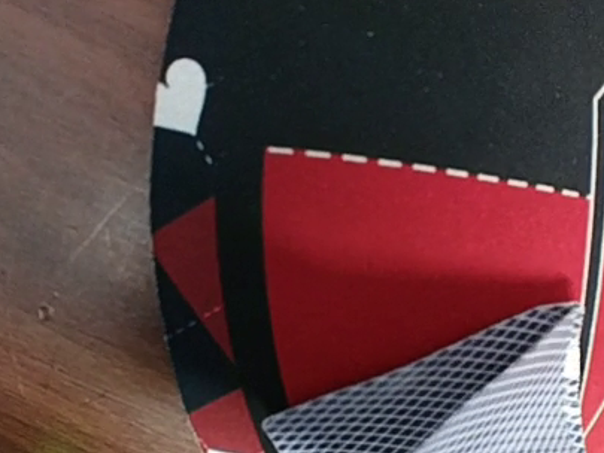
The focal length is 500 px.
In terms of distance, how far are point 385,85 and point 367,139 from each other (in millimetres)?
12

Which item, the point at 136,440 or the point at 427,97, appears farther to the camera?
the point at 136,440

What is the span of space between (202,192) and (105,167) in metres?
0.022

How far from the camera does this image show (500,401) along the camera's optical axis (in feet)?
0.379

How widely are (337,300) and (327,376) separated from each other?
2.0 centimetres

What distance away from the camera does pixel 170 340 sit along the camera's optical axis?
0.112 meters

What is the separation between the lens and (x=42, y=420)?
4.69 inches

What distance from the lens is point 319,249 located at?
108 millimetres

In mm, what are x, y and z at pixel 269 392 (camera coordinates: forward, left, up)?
(118, 8, -40)

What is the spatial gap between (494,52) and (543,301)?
0.205 ft

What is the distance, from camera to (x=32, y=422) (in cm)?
11.9

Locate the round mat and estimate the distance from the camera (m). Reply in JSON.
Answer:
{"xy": [409, 249], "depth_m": 0.110}

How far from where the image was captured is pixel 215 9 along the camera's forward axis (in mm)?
93

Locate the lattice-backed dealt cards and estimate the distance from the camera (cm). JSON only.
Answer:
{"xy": [454, 441], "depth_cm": 11.4}

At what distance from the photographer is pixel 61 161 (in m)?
0.101

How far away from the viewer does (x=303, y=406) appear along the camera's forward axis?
118 mm

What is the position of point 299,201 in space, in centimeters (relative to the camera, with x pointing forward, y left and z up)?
(10.5, 0.1, 0.5)
